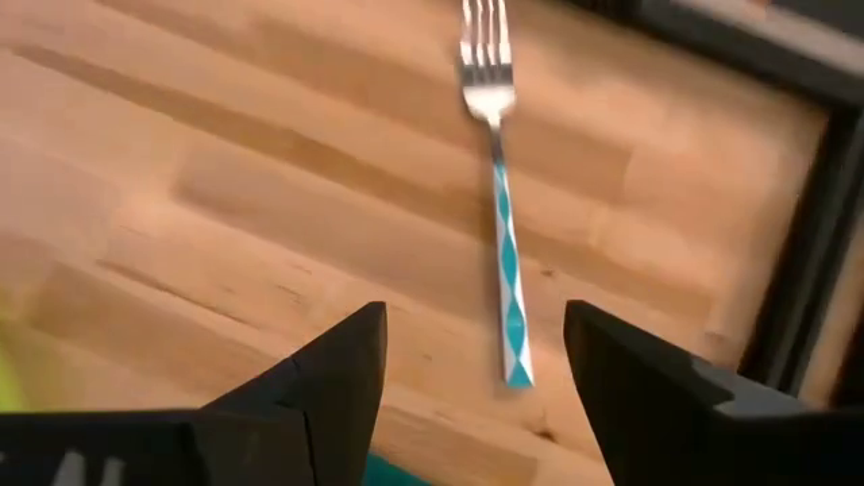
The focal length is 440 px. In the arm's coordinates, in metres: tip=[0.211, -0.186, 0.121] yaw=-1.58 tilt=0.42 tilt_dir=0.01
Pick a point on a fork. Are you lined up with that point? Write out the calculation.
Fork: at (502, 205)
Where the gripper would land: (462, 293)
Error right in the picture ≈ 0.023 m
Error up in the picture ≈ 0.047 m
Picture right, in the arm's axes = (cos(yaw), sin(yaw)) = (cos(-1.58), sin(-1.58)) = (-0.009, -1.000)
Picture up, in the arm's axes = (-sin(yaw), cos(yaw)) = (1.000, -0.009)
Move = error right × picture right + error up × picture up = 0.023 × (-0.009, -1.000) + 0.047 × (1.000, -0.009) = (0.047, -0.023) m
New position = tip + move = (0.211, -0.186) + (0.047, -0.023) = (0.258, -0.209) m
Length of the move = √(0.047² + (-0.023)²) = 0.052 m
Lined up (within 0.02 m)? 0.052 ≥ 0.02, so no
